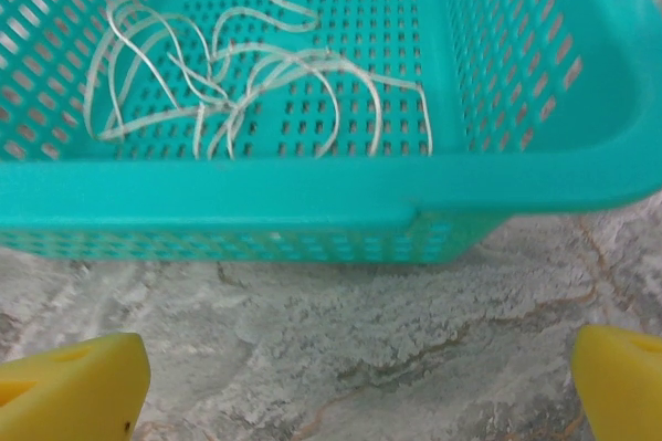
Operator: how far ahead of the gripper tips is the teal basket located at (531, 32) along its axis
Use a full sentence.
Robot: The along-axis distance from the fingertips to the teal basket located at (531, 32) works out to 8.7 cm.
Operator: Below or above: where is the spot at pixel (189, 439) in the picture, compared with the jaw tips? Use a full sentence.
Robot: The spot at pixel (189, 439) appears below the jaw tips in the picture.
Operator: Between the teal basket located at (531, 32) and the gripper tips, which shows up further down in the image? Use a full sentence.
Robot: The gripper tips are further down in the image.
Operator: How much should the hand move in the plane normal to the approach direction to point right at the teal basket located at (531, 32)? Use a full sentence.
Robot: To center the teal basket located at (531, 32) on the tool axis, the gripper moves 6.0 cm to the right and 5.7 cm up.
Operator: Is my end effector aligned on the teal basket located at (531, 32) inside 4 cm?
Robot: no
